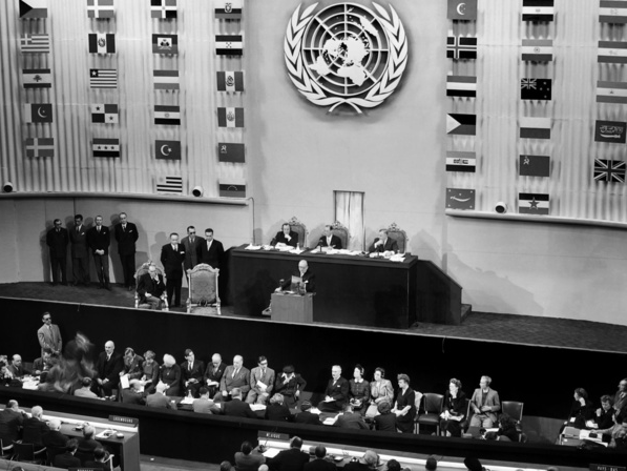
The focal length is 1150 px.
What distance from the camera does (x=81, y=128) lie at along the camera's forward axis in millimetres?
23504

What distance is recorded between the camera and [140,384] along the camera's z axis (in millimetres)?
17113

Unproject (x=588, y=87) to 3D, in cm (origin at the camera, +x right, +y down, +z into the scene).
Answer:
(484, -260, 2015)

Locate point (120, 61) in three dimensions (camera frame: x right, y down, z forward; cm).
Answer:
(-387, -348, 2303)

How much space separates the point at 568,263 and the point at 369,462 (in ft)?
27.1

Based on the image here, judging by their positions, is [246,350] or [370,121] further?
[370,121]

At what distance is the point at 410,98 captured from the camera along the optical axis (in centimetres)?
2146

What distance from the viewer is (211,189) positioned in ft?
75.3

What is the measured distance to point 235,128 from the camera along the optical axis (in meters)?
22.6

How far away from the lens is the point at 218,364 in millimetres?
17886

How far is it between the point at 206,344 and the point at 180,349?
49cm

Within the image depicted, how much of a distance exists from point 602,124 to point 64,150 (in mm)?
10794

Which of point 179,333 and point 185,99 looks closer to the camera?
point 179,333

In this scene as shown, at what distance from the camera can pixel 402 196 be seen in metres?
21.8

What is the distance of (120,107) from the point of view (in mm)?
23232

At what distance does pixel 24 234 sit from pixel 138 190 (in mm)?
2671

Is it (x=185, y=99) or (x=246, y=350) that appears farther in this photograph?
(x=185, y=99)

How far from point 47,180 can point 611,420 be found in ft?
42.8

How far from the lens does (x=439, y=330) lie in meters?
20.4

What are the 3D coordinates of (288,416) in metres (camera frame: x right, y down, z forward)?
(-0.35, 2.54, 16.07)

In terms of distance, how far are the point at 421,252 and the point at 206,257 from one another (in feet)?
13.5
